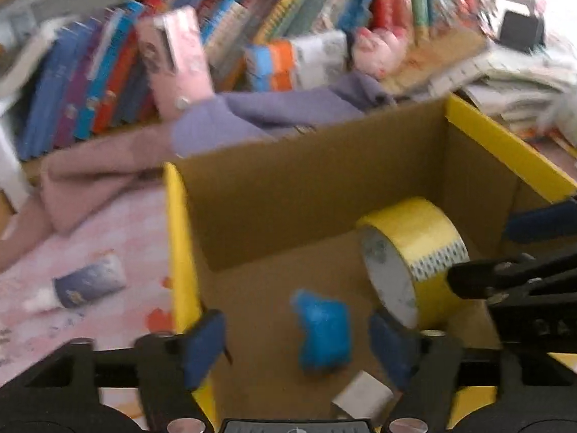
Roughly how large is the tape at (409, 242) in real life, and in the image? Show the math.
True span ≈ 8.8 cm
Edges: (394, 204), (442, 325)
Apparent span = sqrt((442 - 394)^2 + (325 - 204)^2) = 130 px
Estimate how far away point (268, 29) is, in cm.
52.5
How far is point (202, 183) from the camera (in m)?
0.28
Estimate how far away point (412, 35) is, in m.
0.58
